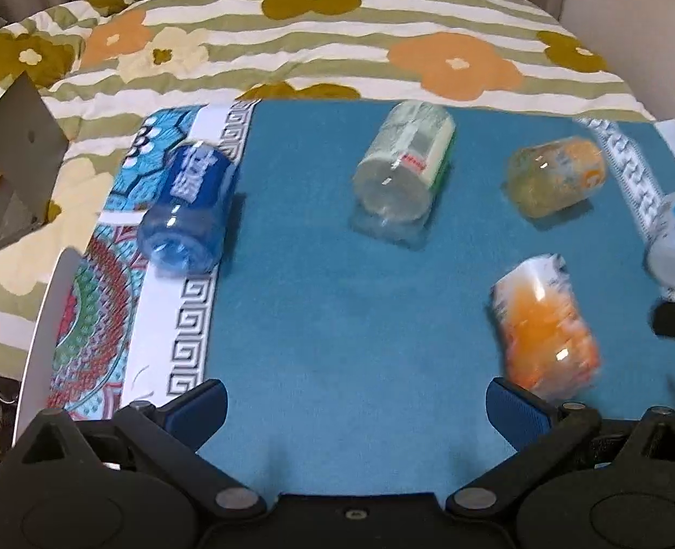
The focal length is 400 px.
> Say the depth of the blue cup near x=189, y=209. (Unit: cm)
25.7
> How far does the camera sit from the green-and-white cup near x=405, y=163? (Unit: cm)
27.0
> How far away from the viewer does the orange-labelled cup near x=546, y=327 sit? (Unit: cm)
21.3
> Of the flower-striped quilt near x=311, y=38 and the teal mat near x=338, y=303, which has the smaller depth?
teal mat
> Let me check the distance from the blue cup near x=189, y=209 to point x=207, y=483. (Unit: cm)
22.3
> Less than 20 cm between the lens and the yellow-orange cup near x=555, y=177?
no
